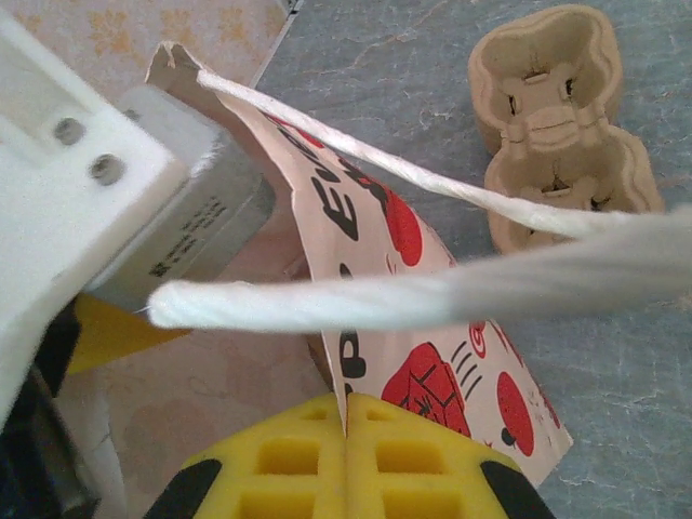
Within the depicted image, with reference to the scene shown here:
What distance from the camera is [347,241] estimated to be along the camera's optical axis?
0.103m

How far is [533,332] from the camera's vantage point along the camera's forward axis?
1.136 feet

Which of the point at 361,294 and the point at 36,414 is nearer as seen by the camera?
the point at 361,294

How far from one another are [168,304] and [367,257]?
5.4 cm

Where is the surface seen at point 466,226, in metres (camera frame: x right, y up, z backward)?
(0.110, 0.028, -0.401)

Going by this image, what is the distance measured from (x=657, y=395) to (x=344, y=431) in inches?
12.75

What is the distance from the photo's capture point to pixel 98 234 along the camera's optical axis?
74mm

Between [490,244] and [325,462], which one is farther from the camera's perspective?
[490,244]

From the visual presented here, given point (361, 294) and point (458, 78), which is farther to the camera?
point (458, 78)

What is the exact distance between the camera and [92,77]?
49.8 cm

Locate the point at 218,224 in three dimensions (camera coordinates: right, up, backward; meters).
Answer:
(-0.028, 0.007, -0.091)

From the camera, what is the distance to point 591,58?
31.2cm

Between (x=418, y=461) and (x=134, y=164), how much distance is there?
0.237ft

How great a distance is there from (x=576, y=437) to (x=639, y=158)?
203 mm

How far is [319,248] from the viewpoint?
3.62 inches

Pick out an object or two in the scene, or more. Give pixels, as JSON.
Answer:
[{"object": "white cord handle", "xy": [433, 295]}]

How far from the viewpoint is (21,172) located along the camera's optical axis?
7.7cm

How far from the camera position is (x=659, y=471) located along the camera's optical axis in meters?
0.285
